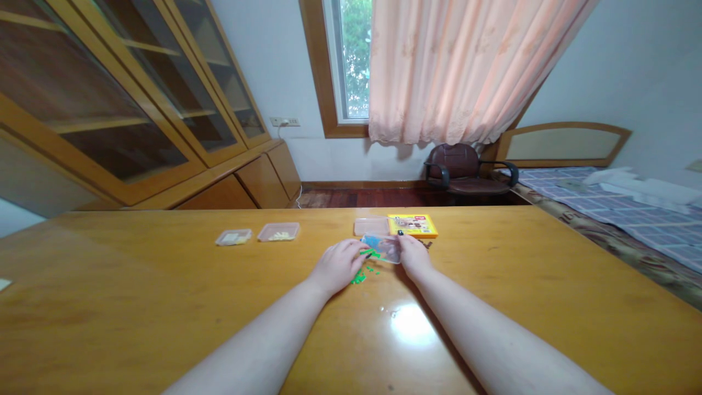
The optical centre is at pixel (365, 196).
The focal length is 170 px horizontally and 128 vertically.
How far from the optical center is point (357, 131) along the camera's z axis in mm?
1506

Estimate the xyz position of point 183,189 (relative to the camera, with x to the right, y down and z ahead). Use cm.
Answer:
(-79.3, -4.3, 74.6)

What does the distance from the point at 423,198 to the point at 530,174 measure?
0.855 meters

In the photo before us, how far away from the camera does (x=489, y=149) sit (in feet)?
5.061

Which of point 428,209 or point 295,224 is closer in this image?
point 295,224

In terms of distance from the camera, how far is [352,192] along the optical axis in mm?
1869

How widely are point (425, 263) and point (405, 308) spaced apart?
0.382 feet

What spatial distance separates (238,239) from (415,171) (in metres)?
1.680

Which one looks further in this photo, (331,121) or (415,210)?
(331,121)

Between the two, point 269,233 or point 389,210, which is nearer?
point 269,233

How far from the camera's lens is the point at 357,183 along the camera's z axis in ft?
6.415

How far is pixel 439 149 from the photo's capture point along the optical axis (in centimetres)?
151.5

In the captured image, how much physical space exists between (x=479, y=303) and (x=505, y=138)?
1.729m

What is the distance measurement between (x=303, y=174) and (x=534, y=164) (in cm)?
224.3

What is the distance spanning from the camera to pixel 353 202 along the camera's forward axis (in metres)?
1.758

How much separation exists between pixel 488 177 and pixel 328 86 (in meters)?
1.663

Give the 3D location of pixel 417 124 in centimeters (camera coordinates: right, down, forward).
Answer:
(41.1, -75.3, 134.0)

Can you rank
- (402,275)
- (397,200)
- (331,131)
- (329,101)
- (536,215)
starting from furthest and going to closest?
(397,200)
(331,131)
(329,101)
(536,215)
(402,275)

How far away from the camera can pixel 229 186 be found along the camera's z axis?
0.900 meters

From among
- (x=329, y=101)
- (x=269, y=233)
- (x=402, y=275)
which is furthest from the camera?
(x=329, y=101)

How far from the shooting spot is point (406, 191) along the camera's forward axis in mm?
1837

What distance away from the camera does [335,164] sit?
179.9cm

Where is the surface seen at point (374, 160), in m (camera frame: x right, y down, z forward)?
(0.096, -0.493, 1.714)
